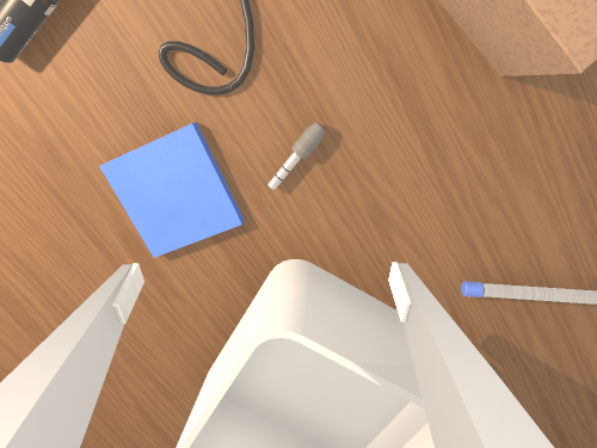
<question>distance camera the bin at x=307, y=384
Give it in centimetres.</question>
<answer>31.1</answer>
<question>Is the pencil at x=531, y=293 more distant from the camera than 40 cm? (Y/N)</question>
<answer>N.</answer>
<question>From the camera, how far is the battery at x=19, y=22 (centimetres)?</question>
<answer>21.4</answer>
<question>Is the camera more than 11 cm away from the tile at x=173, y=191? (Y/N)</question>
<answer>Y.</answer>
